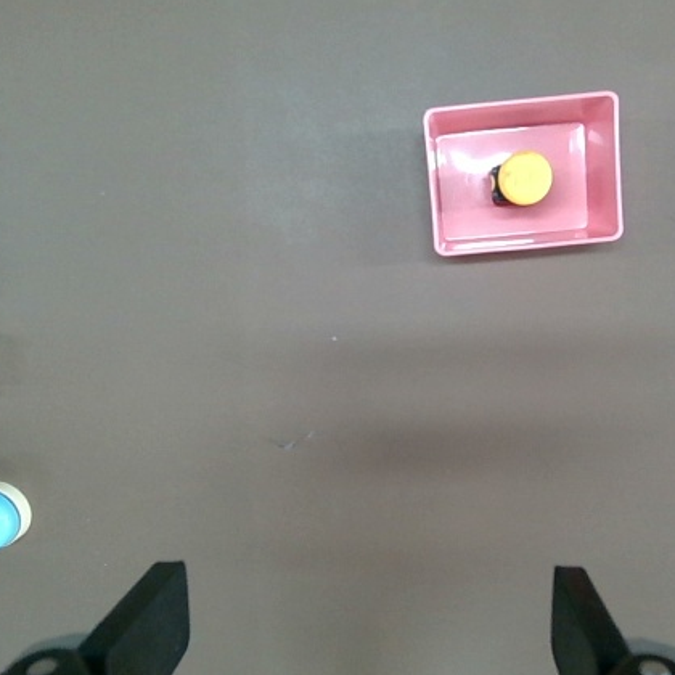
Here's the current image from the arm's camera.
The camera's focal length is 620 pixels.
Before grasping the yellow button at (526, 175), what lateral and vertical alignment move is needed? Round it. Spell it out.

nine centimetres right, sixteen centimetres up

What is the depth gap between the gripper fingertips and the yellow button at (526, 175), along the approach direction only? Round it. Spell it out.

thirty-one centimetres

